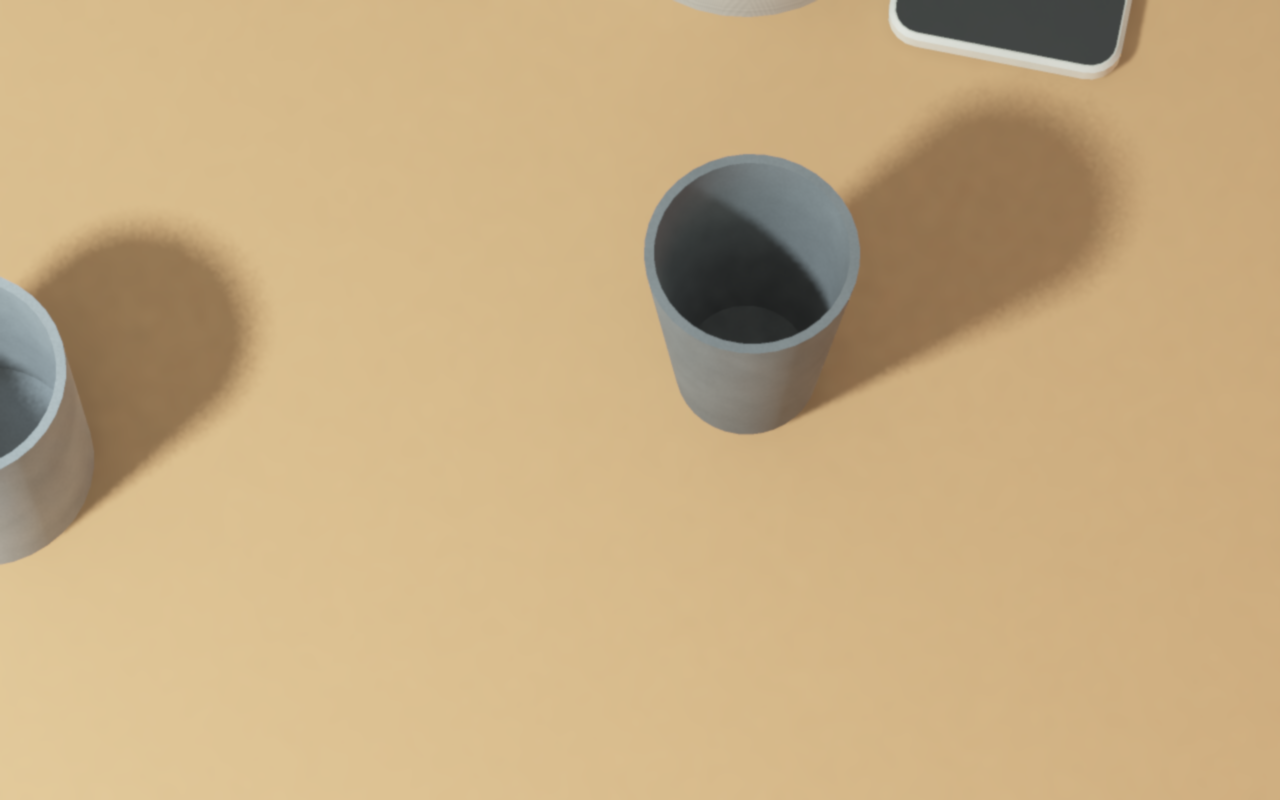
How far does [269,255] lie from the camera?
156.6 centimetres

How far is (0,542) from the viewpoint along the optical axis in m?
1.511

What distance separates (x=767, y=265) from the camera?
1.530m

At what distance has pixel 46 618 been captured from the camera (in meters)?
1.523

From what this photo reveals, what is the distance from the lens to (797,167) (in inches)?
57.99

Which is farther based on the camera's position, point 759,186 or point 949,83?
point 949,83

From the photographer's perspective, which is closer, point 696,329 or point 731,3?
point 696,329

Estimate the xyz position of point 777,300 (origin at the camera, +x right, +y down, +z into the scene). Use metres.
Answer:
(0.044, -0.032, 1.547)

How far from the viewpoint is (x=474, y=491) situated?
153.7cm

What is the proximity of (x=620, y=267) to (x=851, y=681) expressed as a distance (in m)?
0.158

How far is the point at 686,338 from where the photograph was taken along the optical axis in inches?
57.49

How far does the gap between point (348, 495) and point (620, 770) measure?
0.125 metres

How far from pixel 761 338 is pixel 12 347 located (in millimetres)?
238

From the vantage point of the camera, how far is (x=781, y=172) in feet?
4.841

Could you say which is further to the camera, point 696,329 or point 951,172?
point 951,172

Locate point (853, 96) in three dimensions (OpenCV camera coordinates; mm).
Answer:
(70, -99, 1586)

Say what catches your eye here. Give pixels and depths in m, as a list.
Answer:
- cup [750, 286]: 1.544 m

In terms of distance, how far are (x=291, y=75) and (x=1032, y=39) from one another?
24.3 centimetres
